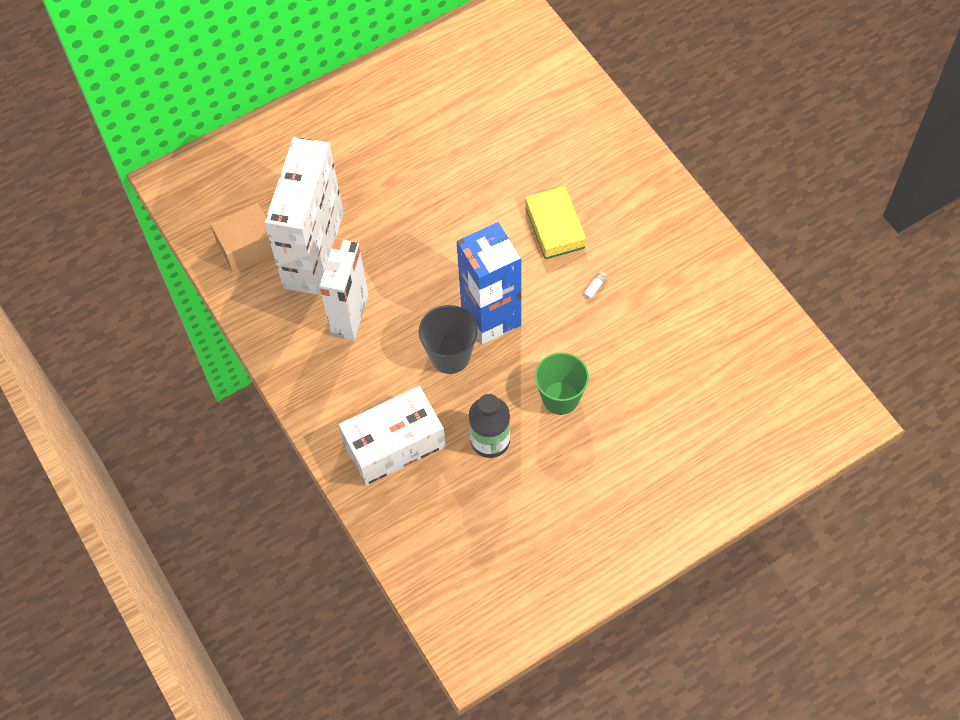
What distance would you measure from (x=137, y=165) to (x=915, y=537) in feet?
5.669

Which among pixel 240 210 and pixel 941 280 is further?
pixel 941 280

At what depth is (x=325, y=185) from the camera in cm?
224.0

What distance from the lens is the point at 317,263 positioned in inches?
89.79

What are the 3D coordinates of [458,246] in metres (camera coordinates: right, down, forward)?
(-0.031, -0.164, 2.127)

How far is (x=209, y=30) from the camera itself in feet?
7.469

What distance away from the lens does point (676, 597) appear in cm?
299.6

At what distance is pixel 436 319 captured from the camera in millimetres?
2233

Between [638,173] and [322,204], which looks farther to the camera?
[638,173]

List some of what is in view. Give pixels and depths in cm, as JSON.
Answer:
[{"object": "box", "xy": [304, 215], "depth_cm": 215.9}, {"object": "bottle", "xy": [489, 426], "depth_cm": 210.7}]

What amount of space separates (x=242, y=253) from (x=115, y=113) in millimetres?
294

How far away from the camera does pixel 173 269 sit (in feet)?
8.955

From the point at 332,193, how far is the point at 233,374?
964mm

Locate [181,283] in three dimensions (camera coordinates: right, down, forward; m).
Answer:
(-0.563, -0.144, 2.780)

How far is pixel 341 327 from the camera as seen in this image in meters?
2.256

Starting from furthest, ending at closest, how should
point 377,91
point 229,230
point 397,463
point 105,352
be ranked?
point 105,352 → point 377,91 → point 229,230 → point 397,463

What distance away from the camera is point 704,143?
3.493 m

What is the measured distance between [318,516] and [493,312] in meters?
1.038
